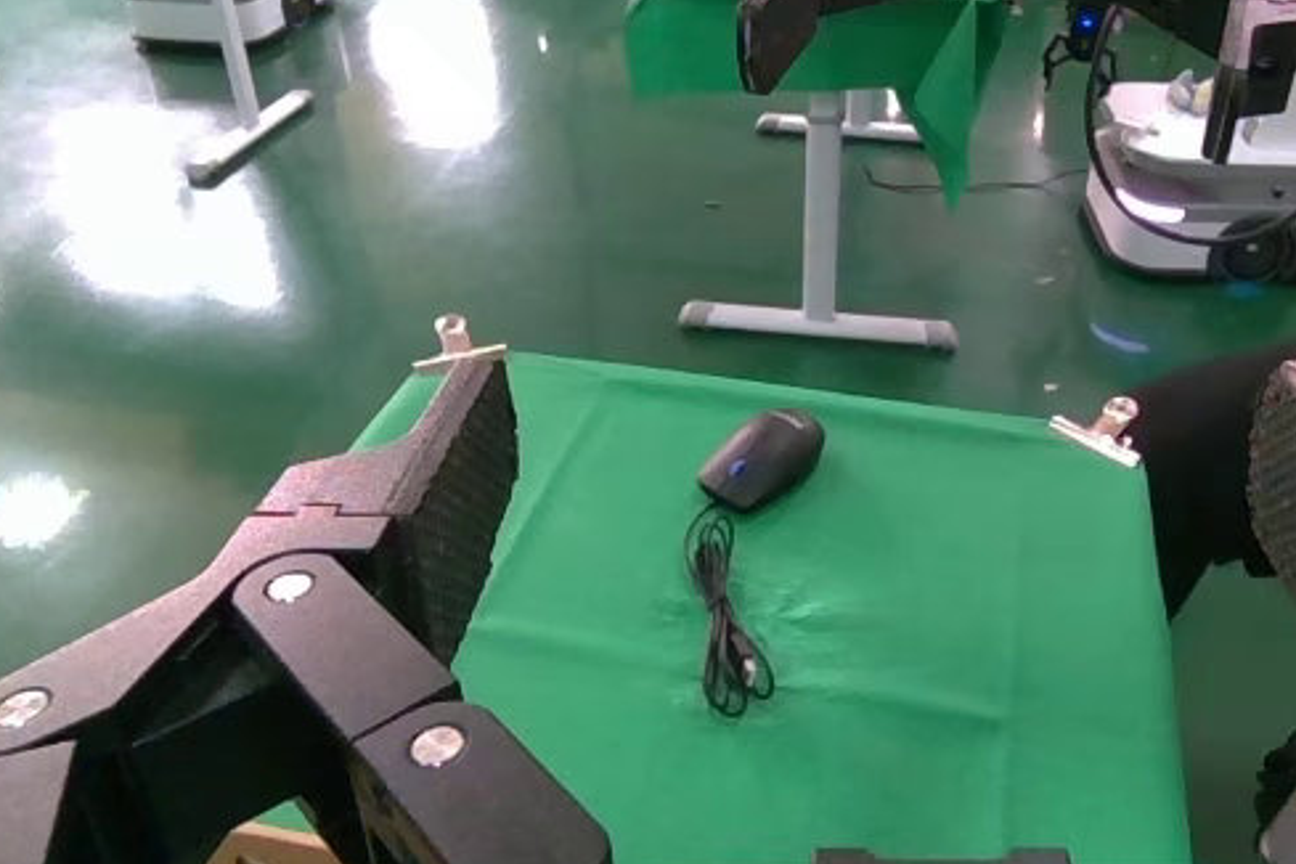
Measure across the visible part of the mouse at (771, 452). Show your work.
Physical span: about 9.8 cm
Opposite edges: (718, 506), (810, 414)
Span in the image = sqrt((810 - 718)^2 + (506 - 414)^2) = 130 px
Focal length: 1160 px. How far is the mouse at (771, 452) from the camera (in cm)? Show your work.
Distance = focal length * physical span / span in the image = 1160 * 9.8 / 130 = 87.4 cm
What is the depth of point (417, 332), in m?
2.321
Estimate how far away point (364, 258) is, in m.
2.537
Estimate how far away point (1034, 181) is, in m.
2.987
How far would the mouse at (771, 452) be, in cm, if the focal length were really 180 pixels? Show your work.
Distance = focal length * physical span / span in the image = 180 * 9.8 / 130 = 13.6 cm
